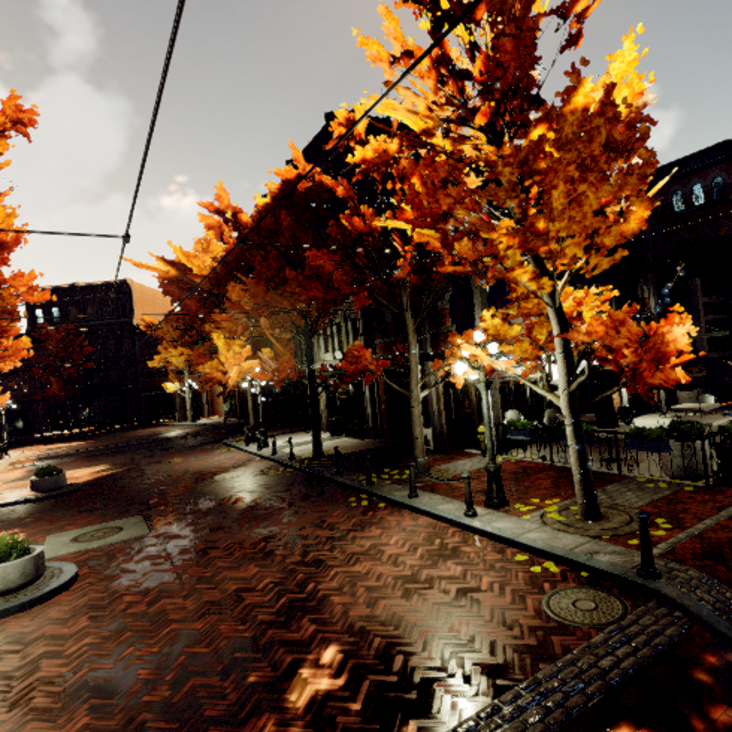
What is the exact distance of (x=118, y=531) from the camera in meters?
11.9

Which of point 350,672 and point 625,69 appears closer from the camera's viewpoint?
point 350,672

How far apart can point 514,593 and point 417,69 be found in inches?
342

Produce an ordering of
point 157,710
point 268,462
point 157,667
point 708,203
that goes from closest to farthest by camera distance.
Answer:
point 157,710 < point 157,667 < point 268,462 < point 708,203

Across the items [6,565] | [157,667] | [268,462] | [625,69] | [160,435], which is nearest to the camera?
[157,667]

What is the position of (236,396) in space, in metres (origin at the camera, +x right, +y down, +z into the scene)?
(-10.24, 2.41, 38.90)

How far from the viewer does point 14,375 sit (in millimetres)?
46883

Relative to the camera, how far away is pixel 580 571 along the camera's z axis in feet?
22.7

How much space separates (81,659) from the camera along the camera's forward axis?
6.31m

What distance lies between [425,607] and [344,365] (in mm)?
8333

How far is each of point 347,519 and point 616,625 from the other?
6.22 metres

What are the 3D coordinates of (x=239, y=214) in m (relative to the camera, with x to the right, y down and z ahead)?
(-4.36, -5.29, 16.81)

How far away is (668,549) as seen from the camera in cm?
697

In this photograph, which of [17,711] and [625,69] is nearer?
[17,711]

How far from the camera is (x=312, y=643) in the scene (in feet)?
19.6

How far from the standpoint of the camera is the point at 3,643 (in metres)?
7.02

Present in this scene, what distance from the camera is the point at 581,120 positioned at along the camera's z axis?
251 inches

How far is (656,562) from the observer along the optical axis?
6.60 meters

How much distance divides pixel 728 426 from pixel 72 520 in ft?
53.8

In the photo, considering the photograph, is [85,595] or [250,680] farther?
[85,595]

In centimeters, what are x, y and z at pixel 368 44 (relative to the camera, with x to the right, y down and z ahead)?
(5, -577, 846)

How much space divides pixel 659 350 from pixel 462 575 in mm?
4421

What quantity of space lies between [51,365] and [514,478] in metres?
46.6
